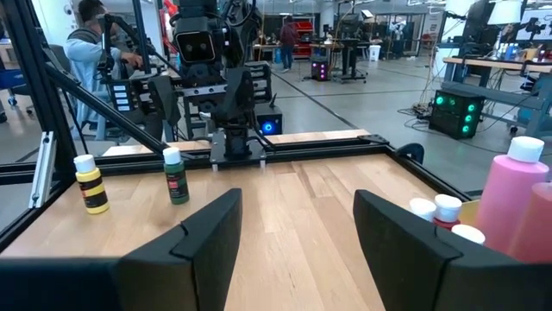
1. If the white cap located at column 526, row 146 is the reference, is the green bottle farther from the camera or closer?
Farther.
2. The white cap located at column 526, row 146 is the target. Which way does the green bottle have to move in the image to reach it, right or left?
Right.
